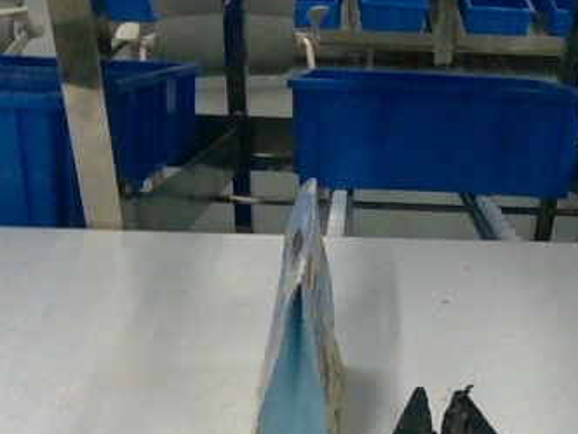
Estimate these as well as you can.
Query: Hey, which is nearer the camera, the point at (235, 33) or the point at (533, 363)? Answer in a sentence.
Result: It looks like the point at (533, 363) is nearer.
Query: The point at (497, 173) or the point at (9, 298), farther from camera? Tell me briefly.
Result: the point at (497, 173)
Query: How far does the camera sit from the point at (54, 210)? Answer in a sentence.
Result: It's about 31.0in away.
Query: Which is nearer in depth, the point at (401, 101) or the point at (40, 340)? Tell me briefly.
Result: The point at (40, 340), by the look of it.
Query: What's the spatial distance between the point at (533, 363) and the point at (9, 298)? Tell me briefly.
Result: roughly 17.2in
